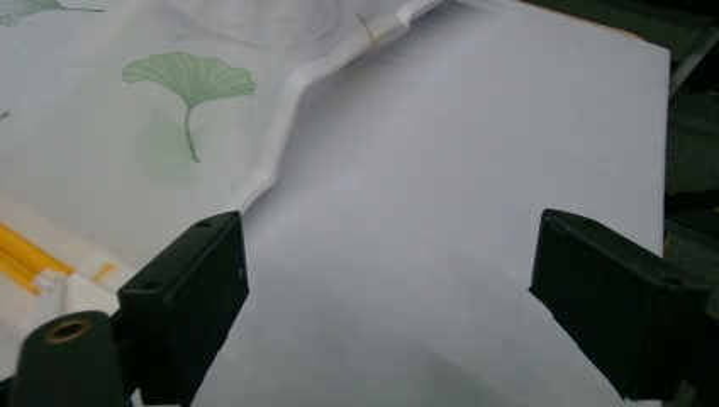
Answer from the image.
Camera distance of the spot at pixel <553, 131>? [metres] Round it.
0.23
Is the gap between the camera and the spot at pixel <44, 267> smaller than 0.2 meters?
Yes.
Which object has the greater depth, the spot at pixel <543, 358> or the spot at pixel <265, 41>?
spot at pixel <265, 41>
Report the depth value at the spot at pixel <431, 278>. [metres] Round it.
0.15
